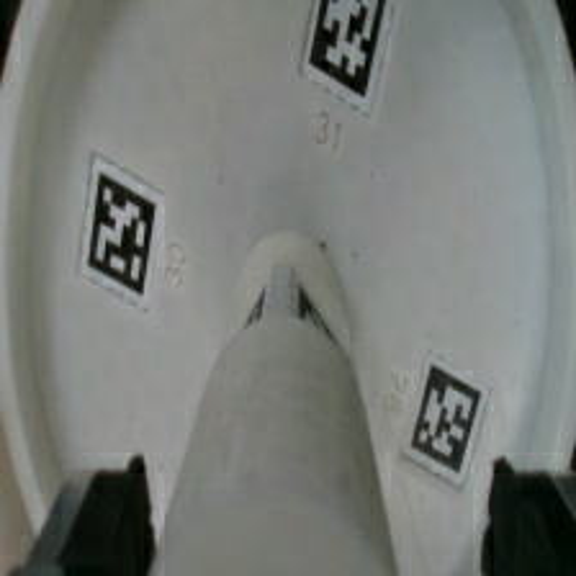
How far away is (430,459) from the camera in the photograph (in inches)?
6.19

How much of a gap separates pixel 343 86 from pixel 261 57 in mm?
28

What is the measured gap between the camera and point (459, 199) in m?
0.142

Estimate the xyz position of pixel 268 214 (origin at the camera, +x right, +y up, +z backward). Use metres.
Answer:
(-0.008, 0.014, -0.144)

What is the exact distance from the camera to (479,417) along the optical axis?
6.08 inches

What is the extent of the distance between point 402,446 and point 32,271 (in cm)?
13.8

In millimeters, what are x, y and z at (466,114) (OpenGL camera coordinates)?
(59, 32, -138)

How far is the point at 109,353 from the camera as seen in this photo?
0.499ft

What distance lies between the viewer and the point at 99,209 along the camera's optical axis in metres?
0.144

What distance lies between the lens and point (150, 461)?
0.522 ft

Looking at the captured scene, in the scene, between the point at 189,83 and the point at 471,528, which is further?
the point at 471,528

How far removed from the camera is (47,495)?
14.9 cm

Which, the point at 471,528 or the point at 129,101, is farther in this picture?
the point at 471,528

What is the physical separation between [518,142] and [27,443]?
181 millimetres

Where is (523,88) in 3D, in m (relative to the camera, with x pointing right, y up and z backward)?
(0.077, 0.037, -0.136)

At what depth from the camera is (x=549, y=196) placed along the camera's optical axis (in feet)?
0.463

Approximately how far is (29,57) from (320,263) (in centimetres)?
9.8

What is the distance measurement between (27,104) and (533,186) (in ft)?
0.548

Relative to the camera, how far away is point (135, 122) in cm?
13.9

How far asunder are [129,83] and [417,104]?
0.319ft
